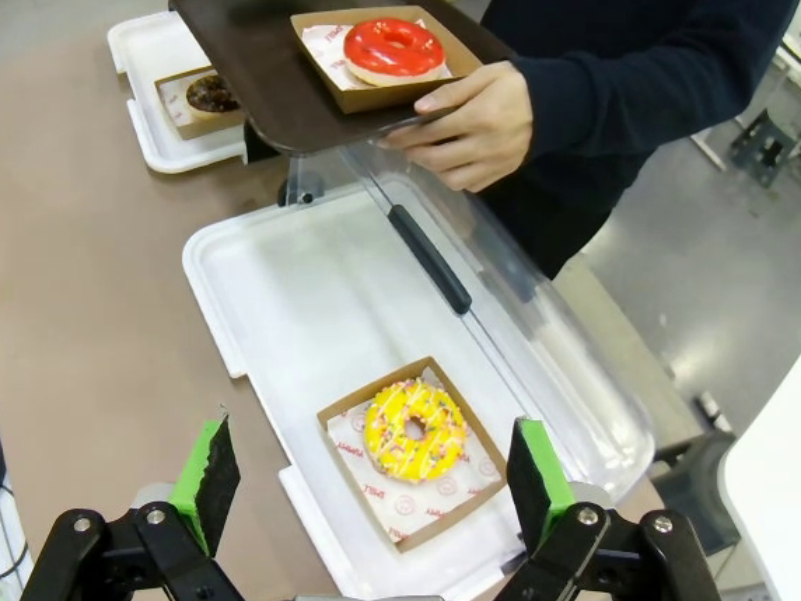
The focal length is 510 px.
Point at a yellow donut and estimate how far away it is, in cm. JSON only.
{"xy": [406, 458], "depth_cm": 42.6}
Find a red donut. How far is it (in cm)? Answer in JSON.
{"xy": [391, 52], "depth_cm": 38.7}
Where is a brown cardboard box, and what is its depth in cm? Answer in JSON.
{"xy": [425, 367], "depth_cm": 48.1}
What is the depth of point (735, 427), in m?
1.55
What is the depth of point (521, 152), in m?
0.37
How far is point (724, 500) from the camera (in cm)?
48.7
